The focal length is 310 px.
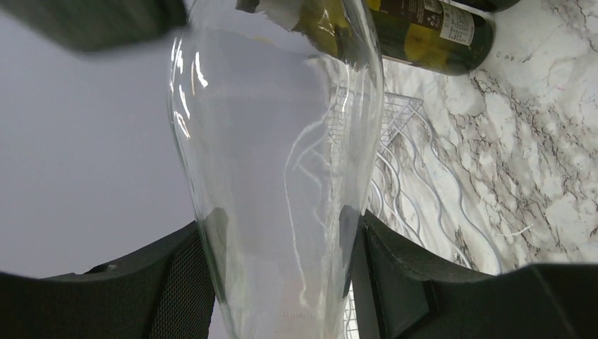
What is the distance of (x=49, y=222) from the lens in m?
0.531

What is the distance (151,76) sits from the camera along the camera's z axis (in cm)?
67.7

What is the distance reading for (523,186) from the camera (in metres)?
0.311

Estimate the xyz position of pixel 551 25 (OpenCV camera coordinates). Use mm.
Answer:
(246, -145, 298)

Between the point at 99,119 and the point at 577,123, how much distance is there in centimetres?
74.3

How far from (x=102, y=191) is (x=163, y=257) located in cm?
59.7

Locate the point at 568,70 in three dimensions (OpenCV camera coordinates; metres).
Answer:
(0.248, -0.096, 0.281)

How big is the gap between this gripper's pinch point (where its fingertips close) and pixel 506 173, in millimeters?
292

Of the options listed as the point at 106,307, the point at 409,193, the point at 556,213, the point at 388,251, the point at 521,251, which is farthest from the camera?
the point at 409,193

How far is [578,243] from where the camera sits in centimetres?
26.5

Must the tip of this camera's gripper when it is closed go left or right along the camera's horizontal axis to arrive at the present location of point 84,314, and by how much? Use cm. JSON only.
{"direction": "left", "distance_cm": 2.8}

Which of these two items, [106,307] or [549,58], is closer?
[106,307]

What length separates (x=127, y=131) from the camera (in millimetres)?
624

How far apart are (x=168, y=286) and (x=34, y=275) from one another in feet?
2.034

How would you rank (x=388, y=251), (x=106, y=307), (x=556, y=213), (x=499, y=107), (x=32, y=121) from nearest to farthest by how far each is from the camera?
1. (x=106, y=307)
2. (x=388, y=251)
3. (x=556, y=213)
4. (x=499, y=107)
5. (x=32, y=121)

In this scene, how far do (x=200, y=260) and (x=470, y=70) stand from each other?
399 millimetres

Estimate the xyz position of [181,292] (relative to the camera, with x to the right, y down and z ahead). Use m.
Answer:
(-0.033, 0.033, 0.083)

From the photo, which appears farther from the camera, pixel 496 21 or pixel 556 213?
pixel 496 21

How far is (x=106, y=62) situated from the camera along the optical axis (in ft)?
2.137

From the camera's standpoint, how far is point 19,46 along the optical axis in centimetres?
60.4

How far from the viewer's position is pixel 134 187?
0.596 m

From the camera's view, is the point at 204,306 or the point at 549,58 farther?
the point at 549,58

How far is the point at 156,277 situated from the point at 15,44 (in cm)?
80.7

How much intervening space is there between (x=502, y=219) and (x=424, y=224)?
0.383 feet

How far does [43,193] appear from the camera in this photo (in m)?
0.541

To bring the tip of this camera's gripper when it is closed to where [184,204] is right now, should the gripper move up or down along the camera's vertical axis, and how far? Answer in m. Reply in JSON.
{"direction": "down", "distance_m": 0.045}

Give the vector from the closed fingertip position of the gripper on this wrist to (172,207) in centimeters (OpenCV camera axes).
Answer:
(-25.2, 4.9, 46.1)
